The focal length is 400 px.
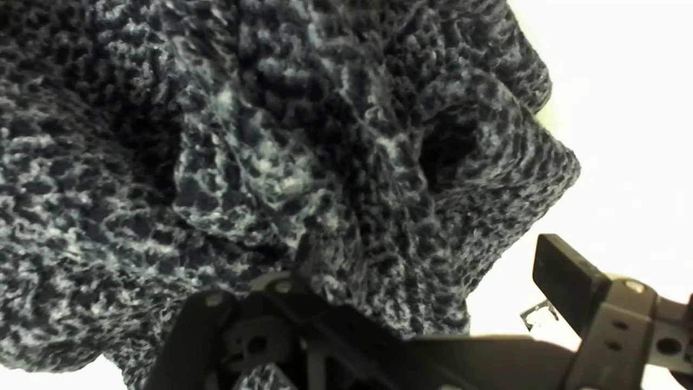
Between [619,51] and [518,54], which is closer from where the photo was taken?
[518,54]

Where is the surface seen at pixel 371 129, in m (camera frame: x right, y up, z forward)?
(0.010, 0.029, 0.167)

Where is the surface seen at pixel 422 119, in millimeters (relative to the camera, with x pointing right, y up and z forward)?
(34, 36, 180)

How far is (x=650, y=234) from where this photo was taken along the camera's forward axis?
0.905 feet

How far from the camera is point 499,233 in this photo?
0.23 meters

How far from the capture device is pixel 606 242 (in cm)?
28.1

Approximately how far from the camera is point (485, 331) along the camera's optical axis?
31.0 centimetres

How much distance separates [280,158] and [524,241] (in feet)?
0.69

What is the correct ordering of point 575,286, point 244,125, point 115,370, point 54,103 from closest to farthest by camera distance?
point 575,286, point 244,125, point 54,103, point 115,370

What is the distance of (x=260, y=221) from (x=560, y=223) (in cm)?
21.4

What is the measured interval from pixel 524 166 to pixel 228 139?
0.459 ft

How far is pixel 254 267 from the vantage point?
188mm

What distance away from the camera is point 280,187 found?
0.17 m

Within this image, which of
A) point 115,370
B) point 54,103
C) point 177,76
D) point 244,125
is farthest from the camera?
point 115,370

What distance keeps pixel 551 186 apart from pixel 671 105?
125 millimetres

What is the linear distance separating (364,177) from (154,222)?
99 millimetres

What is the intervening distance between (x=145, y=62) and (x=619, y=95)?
30.1cm

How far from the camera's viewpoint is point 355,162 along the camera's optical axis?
18.3 centimetres

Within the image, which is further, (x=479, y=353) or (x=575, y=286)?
(x=575, y=286)

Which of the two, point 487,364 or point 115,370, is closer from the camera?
point 487,364

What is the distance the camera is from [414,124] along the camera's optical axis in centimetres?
18.2

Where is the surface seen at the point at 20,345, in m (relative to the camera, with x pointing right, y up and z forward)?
(-0.179, -0.081, 0.217)

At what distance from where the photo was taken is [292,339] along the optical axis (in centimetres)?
10.8
